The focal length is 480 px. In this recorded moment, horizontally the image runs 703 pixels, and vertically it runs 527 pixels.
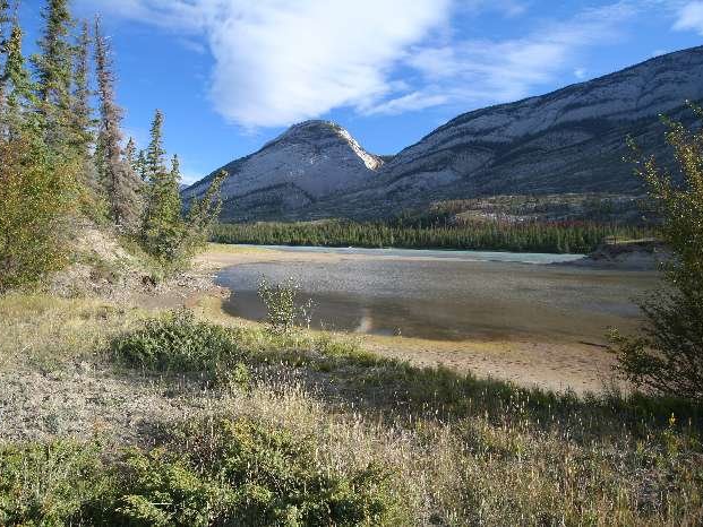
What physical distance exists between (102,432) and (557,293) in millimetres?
40170

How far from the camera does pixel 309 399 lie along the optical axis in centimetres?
920

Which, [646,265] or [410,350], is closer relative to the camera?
[410,350]

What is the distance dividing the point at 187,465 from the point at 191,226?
3402 cm

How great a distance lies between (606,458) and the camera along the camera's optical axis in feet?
22.9

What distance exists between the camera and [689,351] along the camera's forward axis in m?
9.86

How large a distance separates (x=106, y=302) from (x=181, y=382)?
14522 millimetres

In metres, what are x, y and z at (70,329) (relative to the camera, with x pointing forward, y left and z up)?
(13.51, 8.01, -1.89)

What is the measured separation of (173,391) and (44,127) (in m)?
32.1

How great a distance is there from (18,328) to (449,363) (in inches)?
527

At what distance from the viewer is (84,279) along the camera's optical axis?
26.6 m

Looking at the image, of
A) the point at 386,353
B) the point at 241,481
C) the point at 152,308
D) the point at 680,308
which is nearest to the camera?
the point at 241,481

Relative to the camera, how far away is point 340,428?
772 cm

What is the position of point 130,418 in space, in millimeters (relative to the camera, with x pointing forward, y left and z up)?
(7741, 3605, -2543)

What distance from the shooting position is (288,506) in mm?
4815

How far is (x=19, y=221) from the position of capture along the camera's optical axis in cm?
1841

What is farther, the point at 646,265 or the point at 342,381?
the point at 646,265

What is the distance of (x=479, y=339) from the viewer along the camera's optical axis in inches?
908

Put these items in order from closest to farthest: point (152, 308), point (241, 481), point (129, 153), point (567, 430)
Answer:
point (241, 481), point (567, 430), point (152, 308), point (129, 153)

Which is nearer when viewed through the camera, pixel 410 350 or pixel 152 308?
pixel 410 350

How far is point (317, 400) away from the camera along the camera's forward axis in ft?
31.3

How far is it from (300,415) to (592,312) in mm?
28722

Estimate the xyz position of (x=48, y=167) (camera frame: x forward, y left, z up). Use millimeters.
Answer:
(23367, 14984, 4717)
